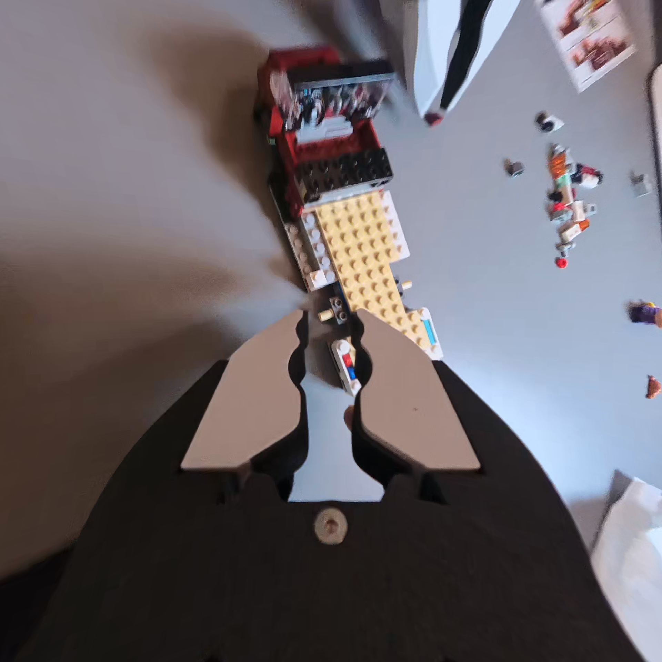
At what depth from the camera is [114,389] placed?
140mm

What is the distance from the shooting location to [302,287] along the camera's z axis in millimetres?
169

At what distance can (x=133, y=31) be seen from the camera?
0.477 ft

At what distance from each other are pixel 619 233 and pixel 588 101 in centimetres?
11.9

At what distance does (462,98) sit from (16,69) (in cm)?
26.1

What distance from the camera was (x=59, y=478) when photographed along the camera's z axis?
0.437 feet

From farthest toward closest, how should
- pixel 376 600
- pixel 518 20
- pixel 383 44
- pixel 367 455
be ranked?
pixel 518 20
pixel 383 44
pixel 367 455
pixel 376 600

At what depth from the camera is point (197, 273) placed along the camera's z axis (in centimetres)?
15.2

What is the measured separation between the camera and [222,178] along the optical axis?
15.7 centimetres

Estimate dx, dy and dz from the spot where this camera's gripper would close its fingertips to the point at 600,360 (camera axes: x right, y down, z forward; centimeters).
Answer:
(23.8, 3.4, 10.0)

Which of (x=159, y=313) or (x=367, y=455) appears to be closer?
(x=367, y=455)

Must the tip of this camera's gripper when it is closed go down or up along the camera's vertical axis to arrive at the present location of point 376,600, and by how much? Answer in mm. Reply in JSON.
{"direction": "down", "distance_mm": 48}

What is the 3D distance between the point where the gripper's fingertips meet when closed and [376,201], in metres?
0.073

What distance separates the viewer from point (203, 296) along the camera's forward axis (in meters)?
0.153

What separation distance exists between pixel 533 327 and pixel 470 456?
0.206m

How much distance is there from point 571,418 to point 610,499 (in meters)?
0.091

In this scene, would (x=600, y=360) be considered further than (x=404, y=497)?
Yes

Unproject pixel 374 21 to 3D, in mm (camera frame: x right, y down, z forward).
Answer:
(29, -207, 186)

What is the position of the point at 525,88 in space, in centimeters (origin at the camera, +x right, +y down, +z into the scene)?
(15.7, -19.5, 22.4)

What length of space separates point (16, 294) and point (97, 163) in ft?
0.242

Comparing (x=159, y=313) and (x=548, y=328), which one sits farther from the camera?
(x=548, y=328)

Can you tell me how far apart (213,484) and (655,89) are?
475 millimetres

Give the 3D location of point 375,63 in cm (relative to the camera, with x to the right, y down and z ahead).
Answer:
(2.1, -12.5, 12.9)

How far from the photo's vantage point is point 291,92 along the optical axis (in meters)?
0.118

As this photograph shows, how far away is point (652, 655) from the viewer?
19.7cm

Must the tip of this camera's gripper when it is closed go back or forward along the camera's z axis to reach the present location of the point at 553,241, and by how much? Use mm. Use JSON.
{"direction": "forward", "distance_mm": 85}

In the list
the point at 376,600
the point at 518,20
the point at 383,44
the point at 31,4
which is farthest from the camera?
the point at 518,20
